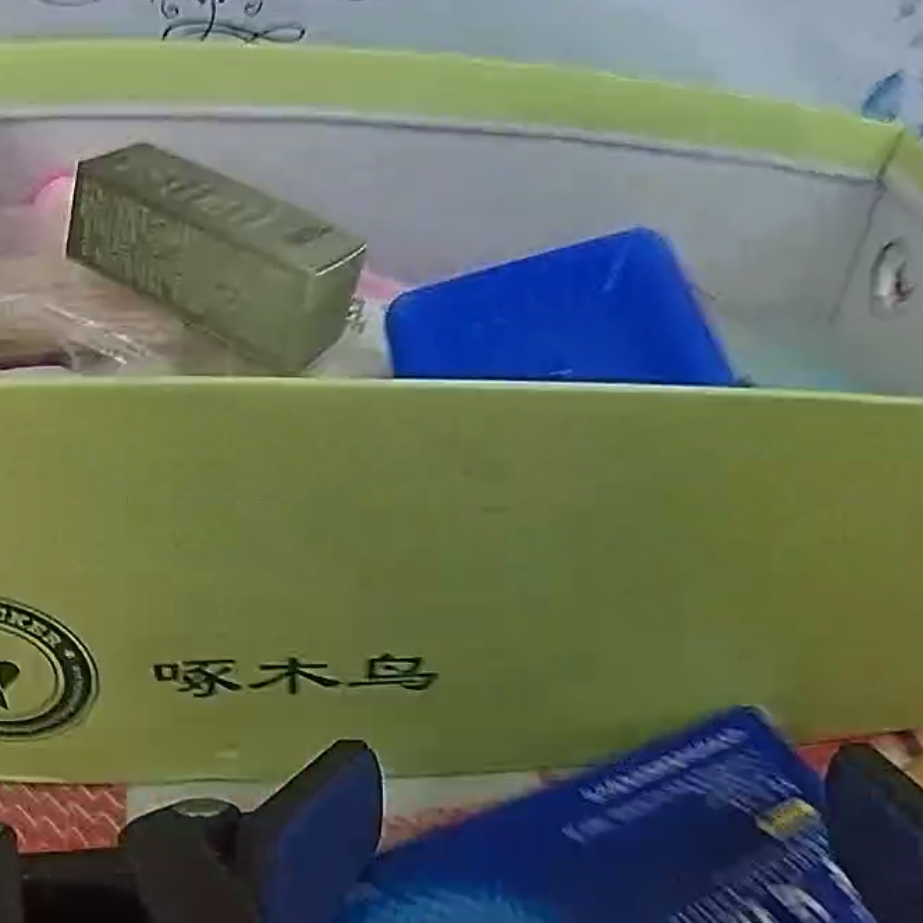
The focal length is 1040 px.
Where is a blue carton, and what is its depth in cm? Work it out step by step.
Position in the image: (604, 312)
Opposite edges: (393, 301), (701, 307)
Size in the image = √((701 − 393)² + (307 − 301)²) = 308 px
Actual size ≈ 5.4 cm
Distance = focal length × actual size ÷ size in the image = 1040 × 5.4 ÷ 308 = 18.2 cm
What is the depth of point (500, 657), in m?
0.167
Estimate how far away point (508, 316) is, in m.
0.176
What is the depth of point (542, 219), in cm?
28.2
